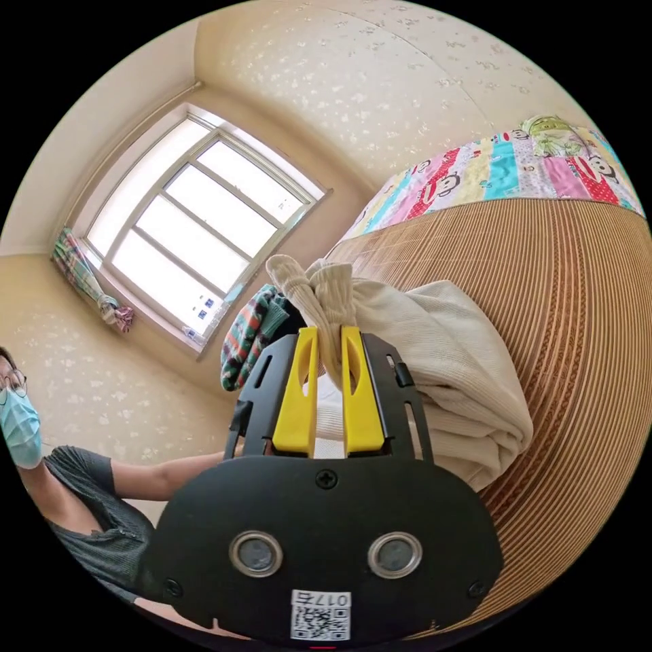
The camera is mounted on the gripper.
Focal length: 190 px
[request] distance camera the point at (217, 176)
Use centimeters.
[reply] 129.3 centimeters
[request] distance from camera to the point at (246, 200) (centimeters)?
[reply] 147.0 centimeters
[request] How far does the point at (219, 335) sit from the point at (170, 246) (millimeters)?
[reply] 982 millimeters
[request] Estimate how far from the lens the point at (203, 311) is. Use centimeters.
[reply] 153.3 centimeters
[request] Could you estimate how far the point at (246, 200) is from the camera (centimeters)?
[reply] 146.8 centimeters
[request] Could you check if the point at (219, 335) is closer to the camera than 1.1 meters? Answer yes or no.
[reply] No
